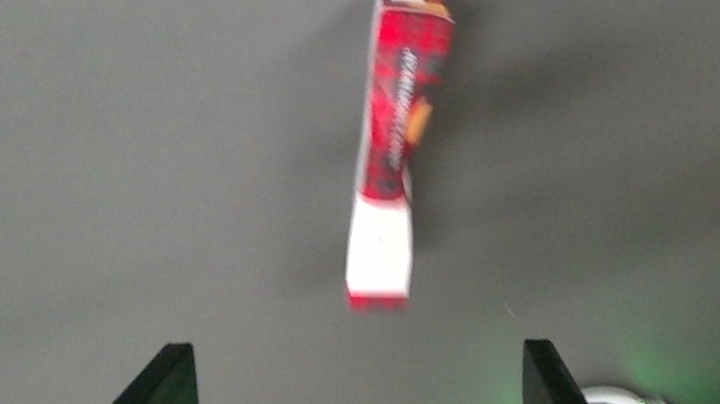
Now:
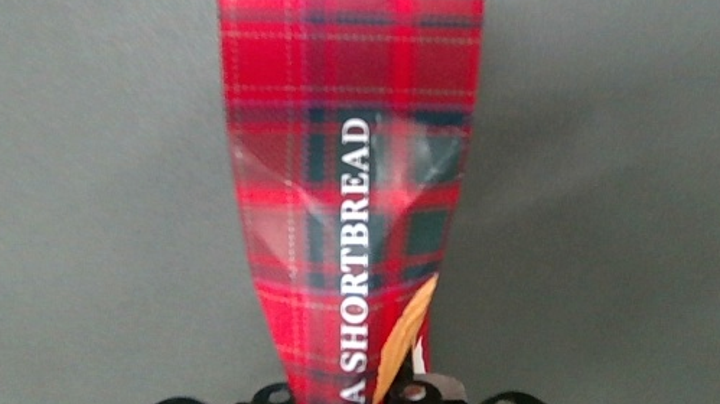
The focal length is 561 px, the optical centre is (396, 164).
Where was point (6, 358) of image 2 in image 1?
[206, 142]
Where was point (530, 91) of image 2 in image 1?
[468, 18]
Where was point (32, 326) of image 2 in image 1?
[220, 126]
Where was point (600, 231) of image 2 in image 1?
[499, 88]
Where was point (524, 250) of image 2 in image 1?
[462, 96]
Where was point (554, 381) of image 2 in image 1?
[474, 162]
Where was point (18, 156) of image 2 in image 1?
[219, 42]
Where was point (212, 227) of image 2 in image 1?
[312, 79]
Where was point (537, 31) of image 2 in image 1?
out of view
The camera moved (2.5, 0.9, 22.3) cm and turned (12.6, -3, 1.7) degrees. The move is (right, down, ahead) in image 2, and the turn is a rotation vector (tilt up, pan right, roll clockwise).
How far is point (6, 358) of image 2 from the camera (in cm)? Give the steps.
Match in image 1: (206, 142)
Lens distortion: small
Corrected for the turn = (206, 142) rotated by (-12.6, 3, -1.7) degrees = (237, 271)
Disparity in x = 237 - 6 = 231 px
Pixels from centre = 237 - 396 = -159 px
Depth = (focal length · move right - pixels from centre · move ahead) / disparity = (561 · 2.5 - (-159) · 22.3) / 231 = (1402.5 - (-3545.7)) / 231 = 4948.2 / 231 = 21.4 cm
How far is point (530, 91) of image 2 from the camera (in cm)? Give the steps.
Match in image 1: (468, 18)
Lens distortion: small
Corrected for the turn = (468, 18) rotated by (-12.6, 3, -1.7) degrees = (493, 141)
Disparity in y = 141 - 91 = 50 px
Pixels from centre = 141 - 164 = -23 px
Depth = (focal length · move down - pixels from centre · move ahead) / disparity = (561 · 0.9 - (-23) · 22.3) / 50 = (504.9 - (-512.9)) / 50 = 1017.8 / 50 = 20.4 cm
